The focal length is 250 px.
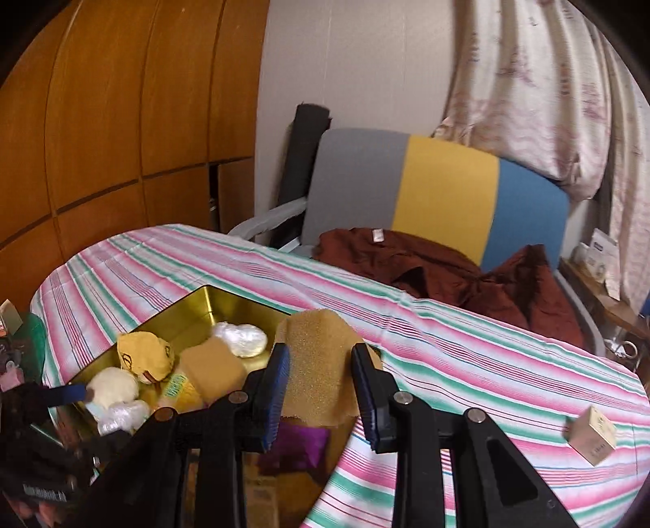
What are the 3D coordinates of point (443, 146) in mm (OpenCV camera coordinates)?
(490, -539, 781)

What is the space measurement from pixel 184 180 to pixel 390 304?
3.361 ft

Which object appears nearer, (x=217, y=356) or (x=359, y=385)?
(x=359, y=385)

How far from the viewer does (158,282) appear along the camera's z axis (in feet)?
1.425

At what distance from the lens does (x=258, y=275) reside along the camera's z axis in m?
0.475

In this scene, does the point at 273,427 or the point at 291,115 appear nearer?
the point at 273,427

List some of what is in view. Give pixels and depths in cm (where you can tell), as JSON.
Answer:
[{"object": "small box", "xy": [591, 435]}, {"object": "sponge", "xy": [317, 366], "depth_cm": 11.2}]

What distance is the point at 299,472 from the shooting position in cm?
17.4

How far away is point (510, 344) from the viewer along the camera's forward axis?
34.2cm

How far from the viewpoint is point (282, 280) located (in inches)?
18.27

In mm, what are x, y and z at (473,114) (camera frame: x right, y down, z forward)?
(663, -730, 732)

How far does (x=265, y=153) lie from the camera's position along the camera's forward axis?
4.301 ft

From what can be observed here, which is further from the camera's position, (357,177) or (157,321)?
(357,177)

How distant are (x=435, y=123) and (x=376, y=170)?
0.434 m

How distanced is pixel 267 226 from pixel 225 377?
67.3 centimetres

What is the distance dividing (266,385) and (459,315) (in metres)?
0.426

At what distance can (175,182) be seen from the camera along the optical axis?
2.935ft

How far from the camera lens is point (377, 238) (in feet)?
2.934
